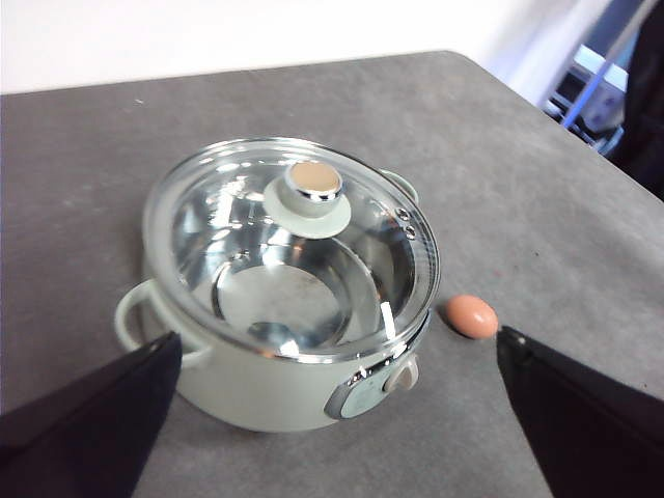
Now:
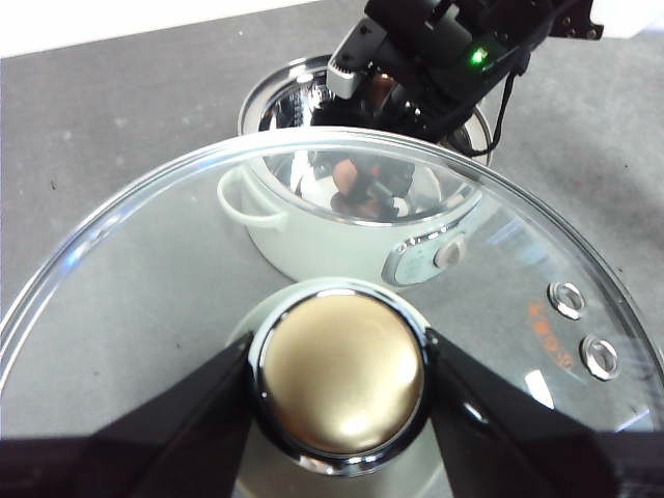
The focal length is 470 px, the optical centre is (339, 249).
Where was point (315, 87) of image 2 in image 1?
[238, 177]
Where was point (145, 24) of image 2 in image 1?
[22, 85]
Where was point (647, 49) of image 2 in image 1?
[539, 138]
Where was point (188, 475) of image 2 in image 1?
on the gripper
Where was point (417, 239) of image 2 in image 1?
[368, 370]
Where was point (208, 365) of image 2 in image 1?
on the gripper
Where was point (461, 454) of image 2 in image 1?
on the gripper
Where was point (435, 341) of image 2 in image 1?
on the gripper
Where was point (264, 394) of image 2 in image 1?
moved
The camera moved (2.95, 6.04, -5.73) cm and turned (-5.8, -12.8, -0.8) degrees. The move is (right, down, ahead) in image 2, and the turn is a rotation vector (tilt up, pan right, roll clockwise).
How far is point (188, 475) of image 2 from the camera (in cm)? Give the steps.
Same point in image 1: it moves with the camera, so can't triangulate
Estimated depth ≈ 8.3 cm
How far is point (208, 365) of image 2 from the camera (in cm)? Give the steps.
Same point in image 1: it moves with the camera, so can't triangulate
Estimated depth ≈ 10.7 cm
